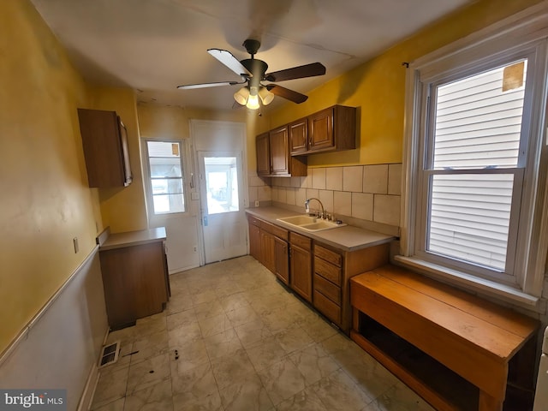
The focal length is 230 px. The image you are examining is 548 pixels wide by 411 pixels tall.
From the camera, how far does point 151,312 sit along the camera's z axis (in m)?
2.49

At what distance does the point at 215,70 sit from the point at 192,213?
82.2 inches

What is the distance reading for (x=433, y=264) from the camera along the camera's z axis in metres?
1.88

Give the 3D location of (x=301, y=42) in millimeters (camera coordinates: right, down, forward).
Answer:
(226, -1326, 1854)

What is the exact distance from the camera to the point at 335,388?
1.60 m

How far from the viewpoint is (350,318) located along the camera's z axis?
2.08 metres

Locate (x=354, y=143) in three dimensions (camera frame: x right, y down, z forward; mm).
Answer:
(855, -663, 2436)

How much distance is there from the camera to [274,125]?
12.8ft

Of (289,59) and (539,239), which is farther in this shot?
(289,59)

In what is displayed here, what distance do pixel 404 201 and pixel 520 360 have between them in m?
1.22

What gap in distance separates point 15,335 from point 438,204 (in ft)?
8.60

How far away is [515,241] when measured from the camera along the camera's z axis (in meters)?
1.45

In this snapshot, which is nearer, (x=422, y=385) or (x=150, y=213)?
(x=422, y=385)

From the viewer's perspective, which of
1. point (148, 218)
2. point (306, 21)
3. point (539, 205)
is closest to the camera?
point (539, 205)

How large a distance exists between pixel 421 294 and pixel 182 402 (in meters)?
1.83

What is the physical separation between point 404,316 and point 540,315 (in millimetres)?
726

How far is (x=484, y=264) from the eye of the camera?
63.1 inches

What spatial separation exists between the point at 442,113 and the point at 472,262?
3.76 feet

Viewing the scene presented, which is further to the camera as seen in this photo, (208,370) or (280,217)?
(280,217)

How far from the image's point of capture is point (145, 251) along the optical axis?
2410 millimetres

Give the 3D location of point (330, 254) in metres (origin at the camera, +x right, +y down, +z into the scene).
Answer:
(0.53, 0.46, 2.12)

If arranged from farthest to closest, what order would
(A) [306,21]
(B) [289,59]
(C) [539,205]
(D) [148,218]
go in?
(D) [148,218] > (B) [289,59] > (A) [306,21] > (C) [539,205]

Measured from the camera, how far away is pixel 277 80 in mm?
1832
